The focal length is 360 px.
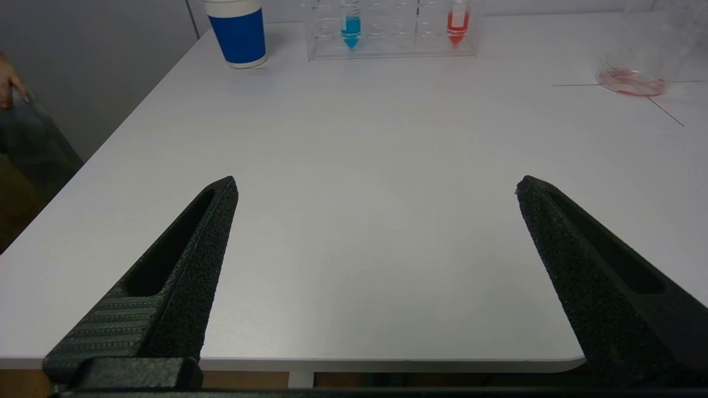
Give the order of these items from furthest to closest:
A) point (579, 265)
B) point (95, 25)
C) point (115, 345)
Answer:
point (95, 25), point (579, 265), point (115, 345)

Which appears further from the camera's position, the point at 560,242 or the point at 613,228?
the point at 613,228

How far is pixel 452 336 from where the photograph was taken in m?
0.208

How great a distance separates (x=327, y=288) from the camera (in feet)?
0.773

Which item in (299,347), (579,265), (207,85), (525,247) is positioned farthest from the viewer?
(207,85)

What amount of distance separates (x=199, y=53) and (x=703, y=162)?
63.0cm

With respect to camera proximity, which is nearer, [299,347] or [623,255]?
[623,255]

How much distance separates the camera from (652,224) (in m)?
0.264

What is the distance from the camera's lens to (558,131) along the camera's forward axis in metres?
0.355

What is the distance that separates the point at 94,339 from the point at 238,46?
1.579ft

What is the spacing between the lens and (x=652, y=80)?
41.6 centimetres

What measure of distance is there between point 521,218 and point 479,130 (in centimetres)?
12.2

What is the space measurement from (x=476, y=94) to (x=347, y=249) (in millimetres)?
269

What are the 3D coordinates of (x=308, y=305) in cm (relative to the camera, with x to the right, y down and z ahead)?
(-2.7, 7.0, 22.7)

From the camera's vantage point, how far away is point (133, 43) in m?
0.700

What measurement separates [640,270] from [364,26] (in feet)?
1.633

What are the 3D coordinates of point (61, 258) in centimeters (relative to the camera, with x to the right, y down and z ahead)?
(-21.7, 4.7, 26.6)

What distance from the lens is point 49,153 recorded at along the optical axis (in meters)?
0.932

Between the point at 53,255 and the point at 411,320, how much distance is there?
0.269 meters

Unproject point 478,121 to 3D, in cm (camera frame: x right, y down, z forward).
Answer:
(13.5, -7.9, 37.4)

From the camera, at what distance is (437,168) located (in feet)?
1.049

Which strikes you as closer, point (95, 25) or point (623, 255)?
point (623, 255)

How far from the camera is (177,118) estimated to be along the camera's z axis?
409mm
